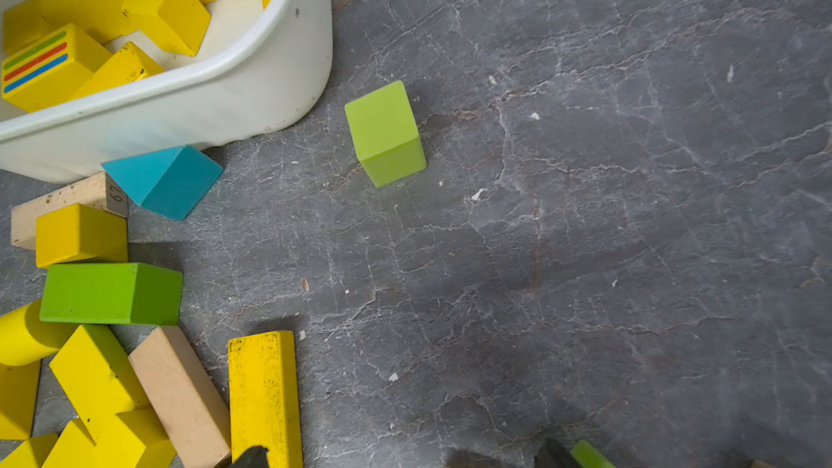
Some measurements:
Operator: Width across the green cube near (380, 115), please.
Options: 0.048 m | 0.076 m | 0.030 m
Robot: 0.030 m
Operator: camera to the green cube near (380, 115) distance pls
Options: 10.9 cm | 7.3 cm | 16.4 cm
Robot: 16.4 cm
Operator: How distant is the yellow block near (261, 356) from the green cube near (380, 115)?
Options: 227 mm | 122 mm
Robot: 122 mm
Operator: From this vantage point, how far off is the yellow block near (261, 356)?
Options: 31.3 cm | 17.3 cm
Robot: 17.3 cm
